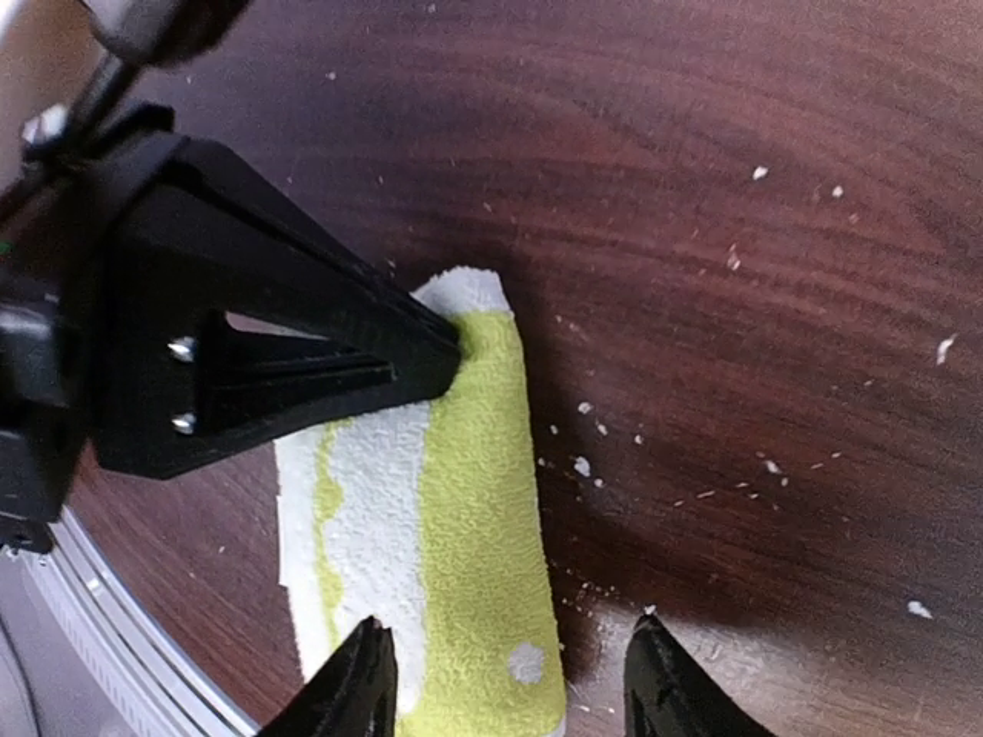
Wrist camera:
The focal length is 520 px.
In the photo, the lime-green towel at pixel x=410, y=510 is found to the left of the gripper.
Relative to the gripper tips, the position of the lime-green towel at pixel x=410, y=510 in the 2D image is higher.
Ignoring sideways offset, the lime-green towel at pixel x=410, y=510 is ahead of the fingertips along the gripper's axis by 0.03 metres.
